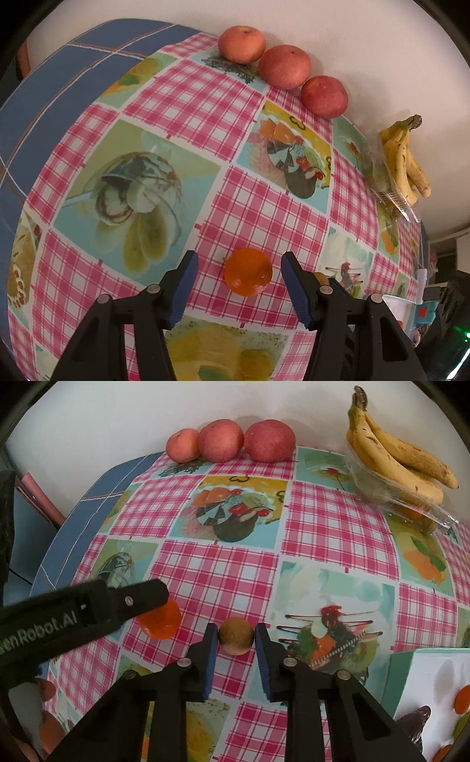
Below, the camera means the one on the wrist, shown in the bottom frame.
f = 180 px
(1) Give the depth of the kiwi seen at (237, 636) relative to the camera.
Solution: around 116 millimetres
(2) How far away does point (338, 445) sit from the point where this was shot?
Solution: around 211 millimetres
(3) Depth comparison between point (237, 530) and point (338, 603): which is farther?
Solution: point (237, 530)
(4) Judging from the image, how far is point (338, 603) from the kiwi seen at (237, 636)?
Solution: around 84 millimetres
(5) Say which is nearer to the lens: point (302, 437) or point (135, 662).
Solution: point (135, 662)
(6) In this picture, how far from the camera is point (364, 605)?
Solution: around 120 millimetres
(7) Point (338, 445) to point (135, 662), how far?
Solution: around 429 millimetres
(8) Tell me the distance between the camera and point (181, 590).
Solution: around 157 millimetres
